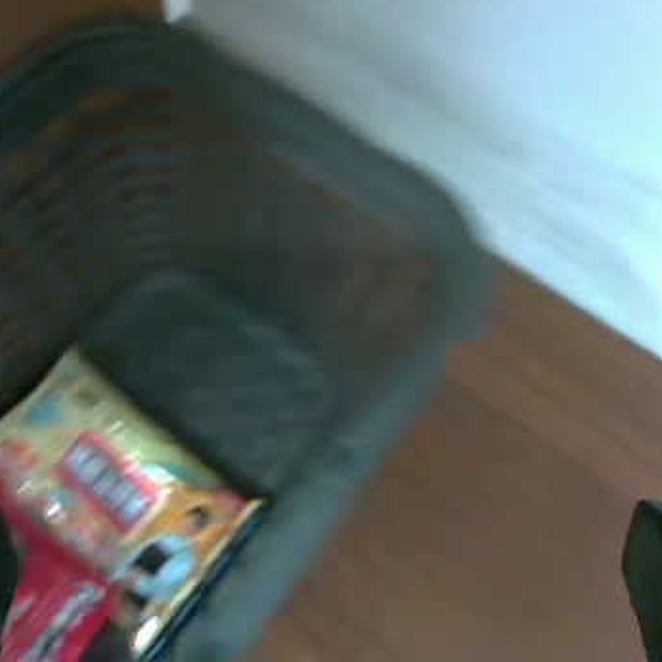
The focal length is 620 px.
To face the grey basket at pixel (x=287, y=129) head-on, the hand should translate 2.2 cm left and 1.1 cm up.
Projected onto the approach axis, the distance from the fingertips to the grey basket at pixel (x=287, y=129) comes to 31.3 cm.
